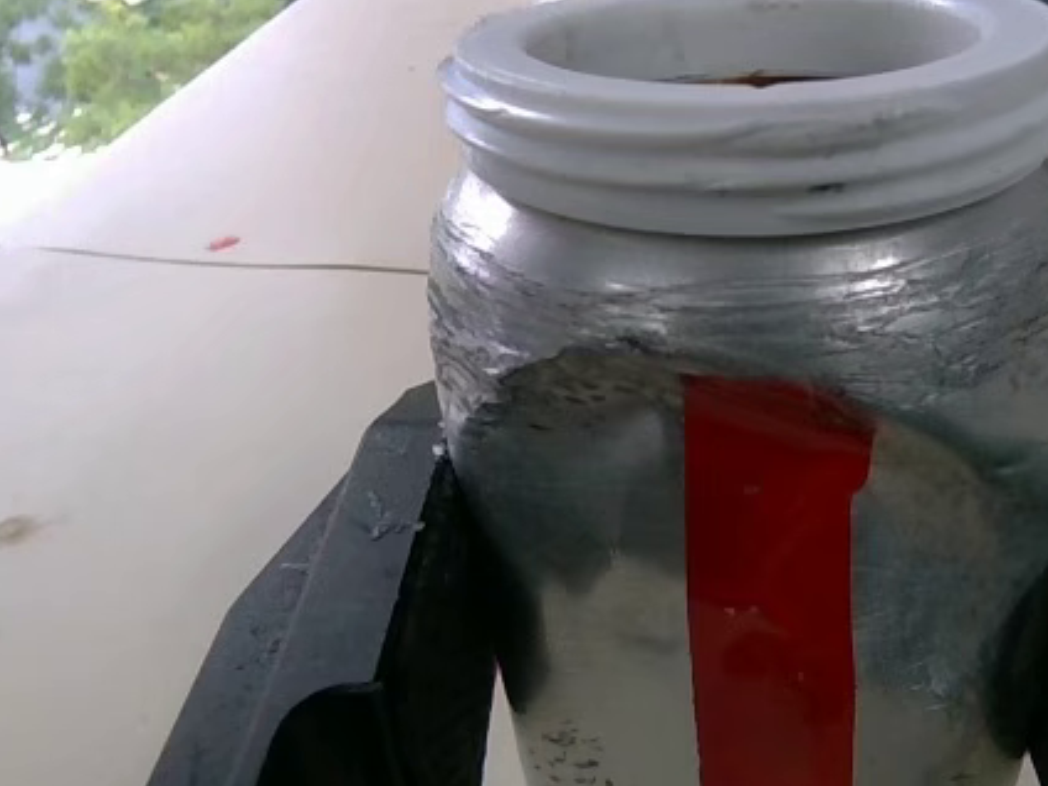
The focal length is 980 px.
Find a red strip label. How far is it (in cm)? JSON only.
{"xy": [774, 451], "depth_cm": 5.9}
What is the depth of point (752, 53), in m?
0.081
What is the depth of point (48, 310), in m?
0.233
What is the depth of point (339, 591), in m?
0.063
